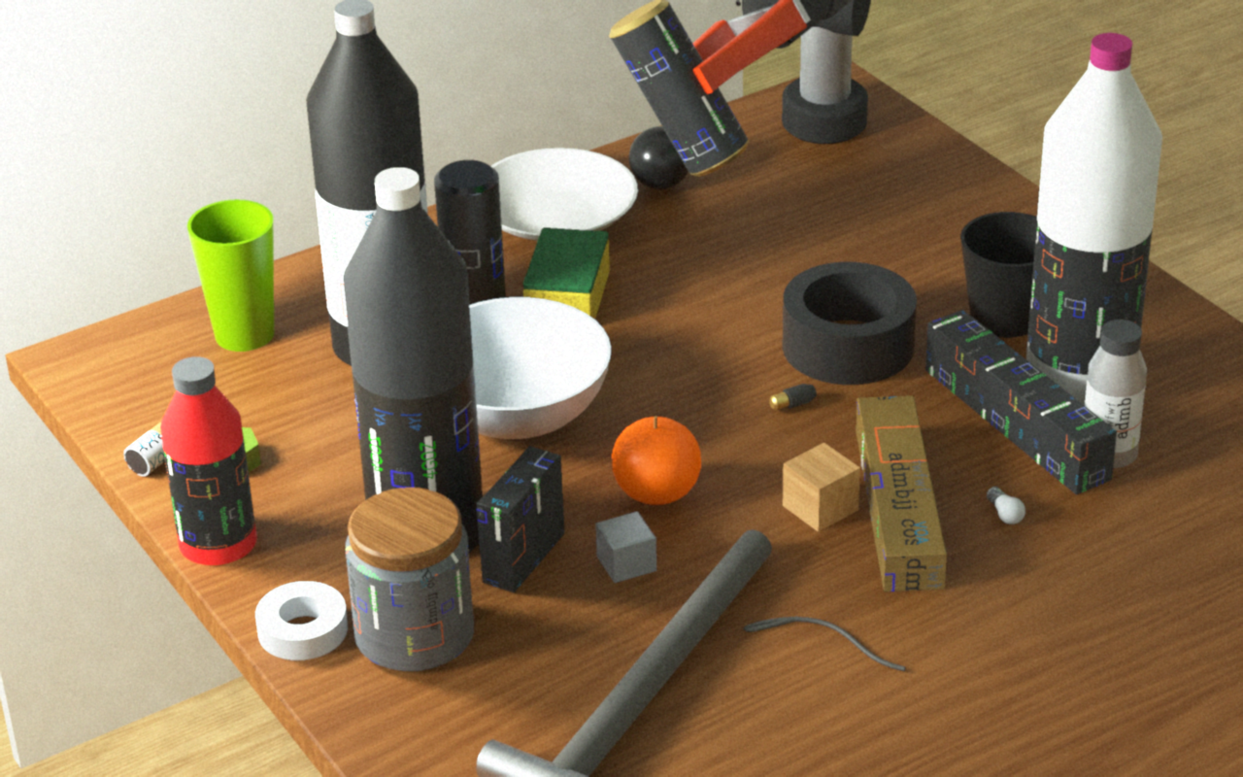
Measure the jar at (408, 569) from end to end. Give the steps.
Real size ≈ 12.9 cm
Edges: (402, 487), (416, 670)
Size in the image = √((416 − 402)² + (670 − 487)²) = 184 px
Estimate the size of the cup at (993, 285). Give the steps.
Real size ≈ 10.1 cm
Edges: (990, 331), (1000, 212)
Size in the image = √((1000 − 990)² + (331 − 212)²) = 119 px
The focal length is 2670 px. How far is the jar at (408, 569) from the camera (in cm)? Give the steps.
Distance from the camera = focal length × real size ÷ size in the image = 2670 × 12.9 ÷ 184 = 187.2 cm
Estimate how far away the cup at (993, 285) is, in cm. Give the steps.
Distance from the camera = focal length × real size ÷ size in the image = 2670 × 10.1 ÷ 119 = 226.6 cm
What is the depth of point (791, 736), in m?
1.830
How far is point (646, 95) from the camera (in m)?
2.076
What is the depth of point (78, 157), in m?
2.403
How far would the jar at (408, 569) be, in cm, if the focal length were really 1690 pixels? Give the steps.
Distance from the camera = focal length × real size ÷ size in the image = 1690 × 12.9 ÷ 184 = 118.5 cm
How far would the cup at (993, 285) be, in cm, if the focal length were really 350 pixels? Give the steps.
Distance from the camera = focal length × real size ÷ size in the image = 350 × 10.1 ÷ 119 = 29.7 cm
